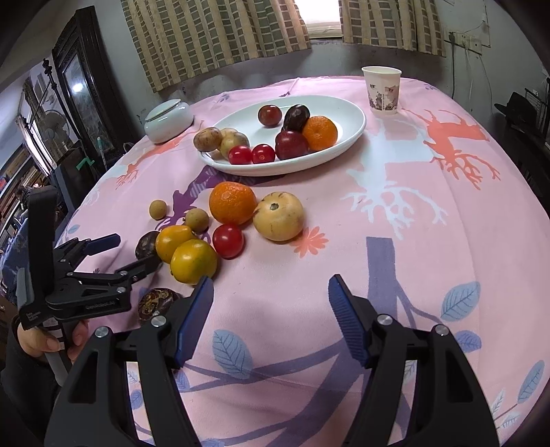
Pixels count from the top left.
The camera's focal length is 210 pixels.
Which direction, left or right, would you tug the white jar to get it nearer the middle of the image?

right

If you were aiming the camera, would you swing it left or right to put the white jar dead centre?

left

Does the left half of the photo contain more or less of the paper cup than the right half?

less

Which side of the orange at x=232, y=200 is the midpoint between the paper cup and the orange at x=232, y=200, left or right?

right

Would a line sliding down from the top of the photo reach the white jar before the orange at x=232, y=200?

yes

